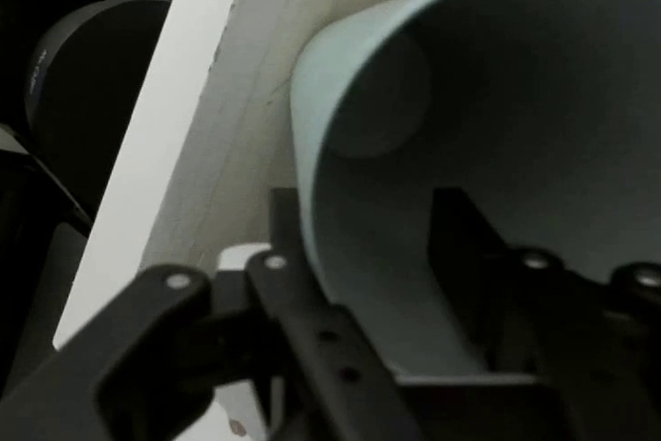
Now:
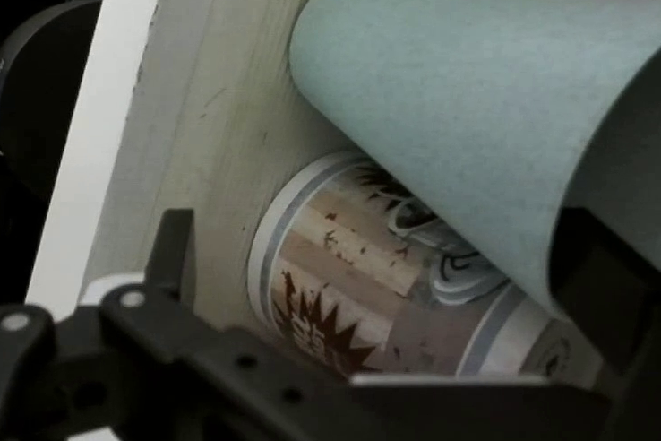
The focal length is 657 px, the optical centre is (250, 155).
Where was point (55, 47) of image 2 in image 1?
[100, 39]
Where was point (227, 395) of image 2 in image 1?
on the gripper
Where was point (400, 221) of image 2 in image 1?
hidden
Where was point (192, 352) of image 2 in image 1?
on the gripper
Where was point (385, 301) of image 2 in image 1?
hidden
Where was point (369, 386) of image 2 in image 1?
on the gripper
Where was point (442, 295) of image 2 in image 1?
hidden
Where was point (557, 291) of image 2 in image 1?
on the gripper
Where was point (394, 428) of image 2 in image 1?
on the gripper
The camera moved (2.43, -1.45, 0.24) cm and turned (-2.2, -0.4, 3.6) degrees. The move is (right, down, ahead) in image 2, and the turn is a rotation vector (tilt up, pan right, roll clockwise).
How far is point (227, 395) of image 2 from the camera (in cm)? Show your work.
Match in image 1: it moves with the camera, so can't triangulate
Depth by eye ≈ 8.5 cm
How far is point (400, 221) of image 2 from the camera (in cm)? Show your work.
Match in image 1: hidden, so can't triangulate
Depth by eye ≈ 23.9 cm
